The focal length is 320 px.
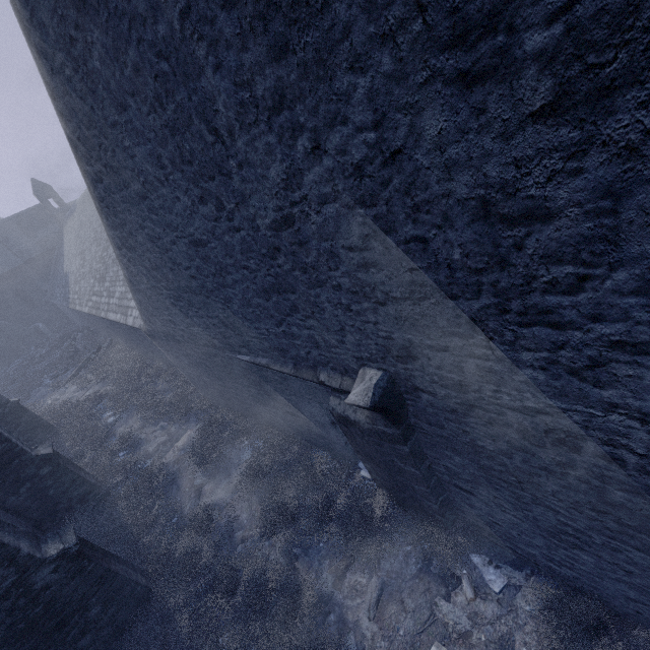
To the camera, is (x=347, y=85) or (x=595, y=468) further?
(x=595, y=468)

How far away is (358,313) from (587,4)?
7.48ft

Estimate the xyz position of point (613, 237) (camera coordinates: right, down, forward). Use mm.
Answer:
(1255, -382, 1412)

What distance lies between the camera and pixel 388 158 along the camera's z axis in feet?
6.10

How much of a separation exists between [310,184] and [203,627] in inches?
254

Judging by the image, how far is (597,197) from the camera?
1.36m

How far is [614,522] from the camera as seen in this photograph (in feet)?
8.68

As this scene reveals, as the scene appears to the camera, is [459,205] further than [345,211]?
No

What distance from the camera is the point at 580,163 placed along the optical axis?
1.33m

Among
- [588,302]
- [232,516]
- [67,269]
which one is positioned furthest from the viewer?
[67,269]

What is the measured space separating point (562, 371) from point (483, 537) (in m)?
3.88

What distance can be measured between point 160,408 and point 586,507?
11.5 metres

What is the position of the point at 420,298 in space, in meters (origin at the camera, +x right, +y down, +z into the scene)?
(0.71, -0.20, 2.40)

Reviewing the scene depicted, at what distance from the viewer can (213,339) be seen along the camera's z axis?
249 inches

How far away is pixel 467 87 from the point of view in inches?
55.4

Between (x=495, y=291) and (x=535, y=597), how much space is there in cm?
437

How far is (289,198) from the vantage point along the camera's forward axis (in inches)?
104

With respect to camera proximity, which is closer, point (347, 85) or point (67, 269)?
point (347, 85)

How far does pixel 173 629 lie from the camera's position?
5.26 metres

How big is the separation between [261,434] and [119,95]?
6.92 meters

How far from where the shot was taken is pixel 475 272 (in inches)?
77.4

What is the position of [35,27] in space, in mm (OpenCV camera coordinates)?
(-2907, -2978, 3258)

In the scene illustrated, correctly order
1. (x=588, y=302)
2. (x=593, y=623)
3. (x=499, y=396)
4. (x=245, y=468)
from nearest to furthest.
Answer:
(x=588, y=302)
(x=499, y=396)
(x=593, y=623)
(x=245, y=468)
